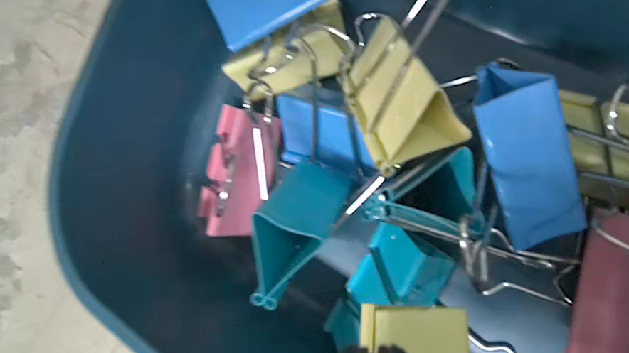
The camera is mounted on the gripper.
<question>Relative to the pink binder clip at column 240, row 171, does the yellow clip at column 435, row 328 belong to the background or the foreground of the shot?</question>
<answer>the foreground</answer>
<question>If your gaze crosses the photo side to side and lands on the pink binder clip at column 240, row 171 earlier than the yellow clip at column 435, row 328, which edge is it heading toward, right or left?</question>
<answer>right</answer>
<question>Horizontally speaking, is the blue clip at column 520, row 121 between the pink binder clip at column 240, row 171 and the right edge of the image?</question>
<answer>yes</answer>
<question>Moving the pink binder clip at column 240, row 171 and the yellow clip at column 435, row 328 only sideways so that one eclipses the other as seen from the camera, which gets eclipsed, the pink binder clip at column 240, row 171 or the yellow clip at column 435, row 328?</question>
<answer>the pink binder clip</answer>
<question>A person stands in front of the camera, facing it. Which of their hands, left or right, is nearer to the yellow clip at column 435, row 328?</question>
<answer>left</answer>
